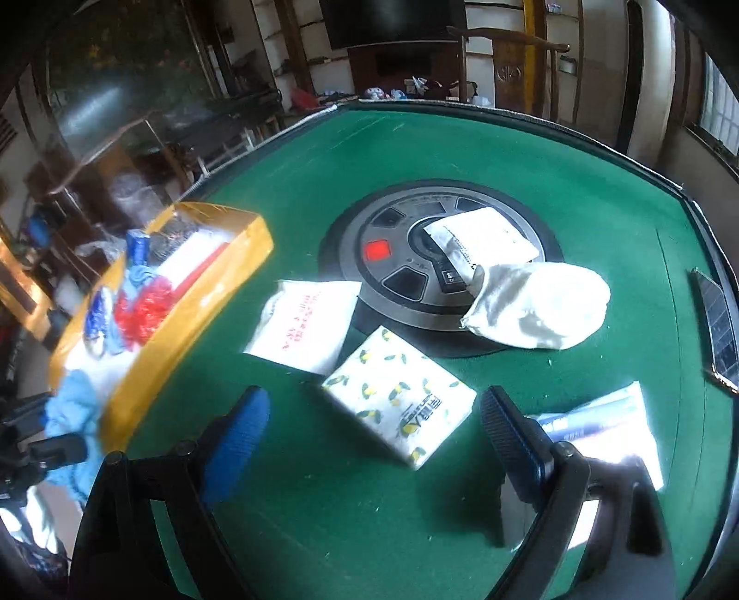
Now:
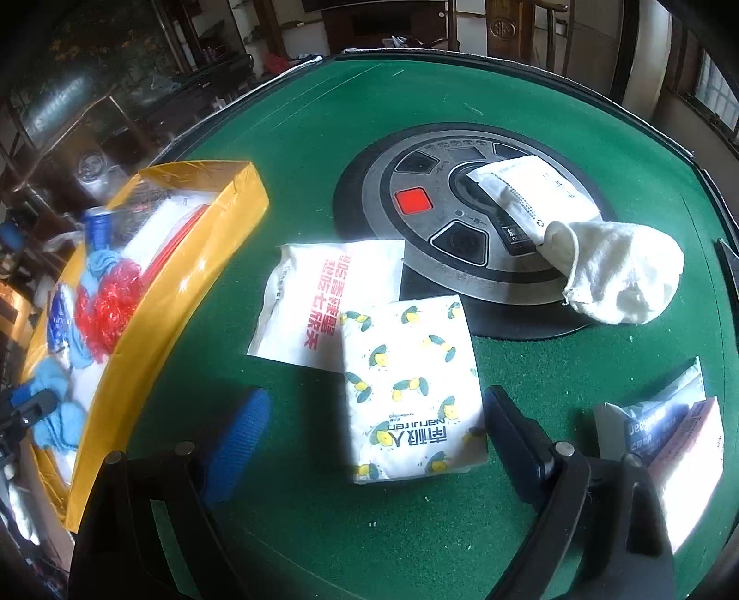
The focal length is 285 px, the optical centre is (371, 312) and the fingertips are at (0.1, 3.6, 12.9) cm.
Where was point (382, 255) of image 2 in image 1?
[343, 292]
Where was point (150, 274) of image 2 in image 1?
[180, 290]
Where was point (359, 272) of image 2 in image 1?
[325, 303]
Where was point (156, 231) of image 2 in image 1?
[186, 257]
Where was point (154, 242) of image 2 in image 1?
[184, 266]
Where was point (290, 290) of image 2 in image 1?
[278, 311]
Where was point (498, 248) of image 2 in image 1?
[433, 287]
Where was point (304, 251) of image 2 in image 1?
[292, 286]
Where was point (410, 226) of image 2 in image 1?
[370, 270]
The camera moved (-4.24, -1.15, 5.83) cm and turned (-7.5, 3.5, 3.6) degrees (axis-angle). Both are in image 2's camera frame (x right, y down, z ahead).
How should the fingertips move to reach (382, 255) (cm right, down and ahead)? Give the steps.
In image 1: (343, 292)
Lens distortion: small
Without the rotation = (343, 292) rotated by (7.5, -3.5, -3.6) degrees = (322, 256)
Disparity in x = 322 − 382 = -60 px
Pixels from centre = 322 − 371 = -49 px
Depth = (focal length × move right − pixels from centre × move ahead) ÷ disparity = (285 × (-4.24) − (-49) × 5.83) ÷ (-60) = (-1208.4 − (-285.67)) ÷ (-60) = -922.73 ÷ (-60) = 15.4 cm
Right of the camera = (x − centre x) × depth ÷ focal length = (382 − 371) × 15.4 ÷ 285 = 0.6 cm
Down from the camera = (y − centre y) × depth ÷ focal length = (255 − 312) × 15.4 ÷ 285 = -3.1 cm
From the fingertips = (right, down, depth) − fingertips = (0.6, -3.1, 15.4) − (0.1, 3.6, 12.9) = (0.5, -6.7, 2.5) cm
Would the fingertips close on that exact spot? no
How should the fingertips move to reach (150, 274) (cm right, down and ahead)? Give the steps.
In image 1: (180, 290)
Lens distortion: too large to triangulate
Depth ≈ 16.2 cm
Right of the camera ≈ -16.3 cm
Down from the camera ≈ -2.8 cm
From the fingertips = (right, down, depth) − fingertips = (-16.3, -2.8, 16.2) − (0.1, 3.6, 12.9) = (-16.4, -6.4, 3.3) cm
Would the fingertips close on that exact spot? no
